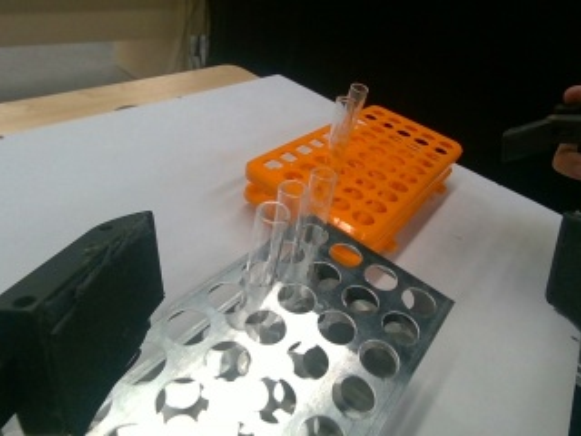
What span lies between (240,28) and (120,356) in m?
1.500

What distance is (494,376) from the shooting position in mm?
265

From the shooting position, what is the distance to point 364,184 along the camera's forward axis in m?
0.343

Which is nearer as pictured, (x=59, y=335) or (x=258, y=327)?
(x=59, y=335)

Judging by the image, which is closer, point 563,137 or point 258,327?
point 258,327

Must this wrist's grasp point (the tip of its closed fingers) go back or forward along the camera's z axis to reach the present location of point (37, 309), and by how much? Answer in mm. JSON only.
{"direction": "back", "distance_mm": 55}

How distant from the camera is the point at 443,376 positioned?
0.259 metres

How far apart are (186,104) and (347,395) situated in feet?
1.403

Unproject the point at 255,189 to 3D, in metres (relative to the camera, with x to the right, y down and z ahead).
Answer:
(-0.030, -0.024, 0.343)

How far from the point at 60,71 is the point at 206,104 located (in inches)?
69.29

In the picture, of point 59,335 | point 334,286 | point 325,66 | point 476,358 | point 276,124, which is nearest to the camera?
point 59,335

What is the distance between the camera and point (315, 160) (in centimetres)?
35.7

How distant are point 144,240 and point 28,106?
482 millimetres

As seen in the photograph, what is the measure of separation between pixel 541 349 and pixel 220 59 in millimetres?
1417

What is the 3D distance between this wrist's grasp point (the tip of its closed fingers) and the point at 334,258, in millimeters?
118

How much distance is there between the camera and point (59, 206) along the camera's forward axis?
31.7 centimetres

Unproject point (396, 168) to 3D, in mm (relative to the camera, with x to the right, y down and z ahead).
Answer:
(101, -48, 370)

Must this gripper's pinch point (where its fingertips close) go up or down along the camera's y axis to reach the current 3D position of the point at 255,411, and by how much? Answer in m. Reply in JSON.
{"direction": "down", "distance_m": 0.070}

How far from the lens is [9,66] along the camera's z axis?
1.753 m

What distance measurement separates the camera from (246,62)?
1.459 meters

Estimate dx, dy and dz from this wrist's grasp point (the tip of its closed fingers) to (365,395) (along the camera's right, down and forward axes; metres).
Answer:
(0.015, 0.071, 0.049)

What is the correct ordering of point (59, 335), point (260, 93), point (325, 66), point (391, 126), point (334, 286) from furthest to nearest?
point (325, 66), point (260, 93), point (391, 126), point (334, 286), point (59, 335)

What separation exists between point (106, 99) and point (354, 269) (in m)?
0.435

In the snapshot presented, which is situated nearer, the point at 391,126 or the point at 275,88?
the point at 391,126

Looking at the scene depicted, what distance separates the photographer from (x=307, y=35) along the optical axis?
4.250 ft

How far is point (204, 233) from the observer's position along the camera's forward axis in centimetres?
32.4

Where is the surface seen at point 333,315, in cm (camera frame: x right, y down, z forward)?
(2.1, 4.7, 19.0)
